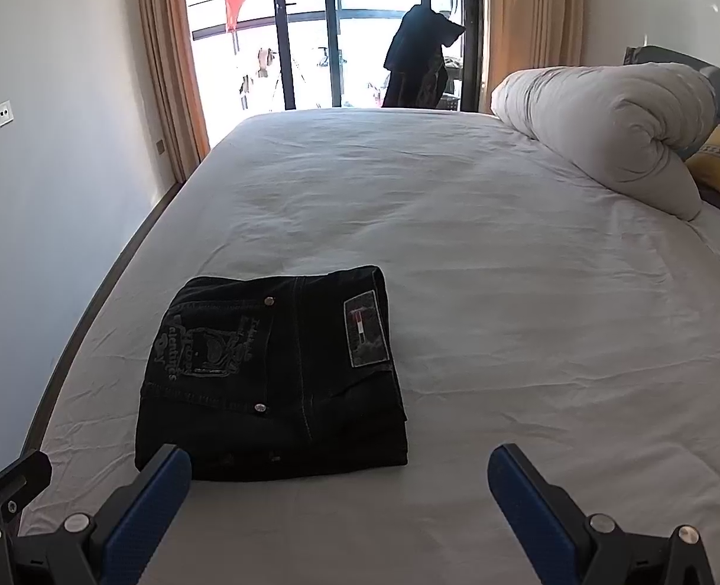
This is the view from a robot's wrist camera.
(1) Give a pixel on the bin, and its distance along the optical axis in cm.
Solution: I can't spot any bin.
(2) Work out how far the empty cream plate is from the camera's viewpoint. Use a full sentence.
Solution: This image doesn't seem to have an empty cream plate in it.
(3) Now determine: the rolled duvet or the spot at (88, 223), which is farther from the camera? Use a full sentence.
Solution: From the camera's viewpoint, the farther of the rolled duvet and the spot at (88, 223) is the spot at (88, 223).
